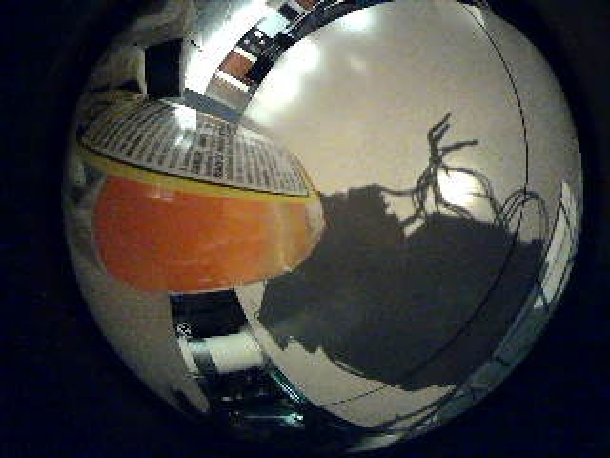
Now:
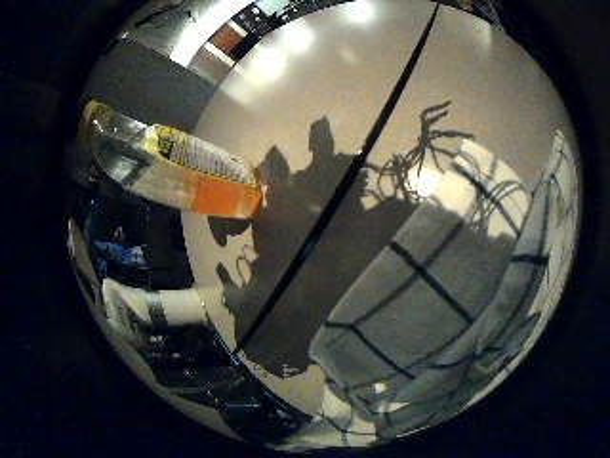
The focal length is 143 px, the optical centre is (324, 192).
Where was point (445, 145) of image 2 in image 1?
moved
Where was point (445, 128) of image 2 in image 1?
moved
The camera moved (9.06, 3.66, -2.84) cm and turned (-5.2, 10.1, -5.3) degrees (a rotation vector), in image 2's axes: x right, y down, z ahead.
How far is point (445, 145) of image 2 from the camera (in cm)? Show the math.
In image 1: it moved, so can't triangulate
Estimated depth ≈ 6.9 cm
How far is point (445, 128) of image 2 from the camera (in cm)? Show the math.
In image 1: it moved, so can't triangulate
Estimated depth ≈ 7.0 cm
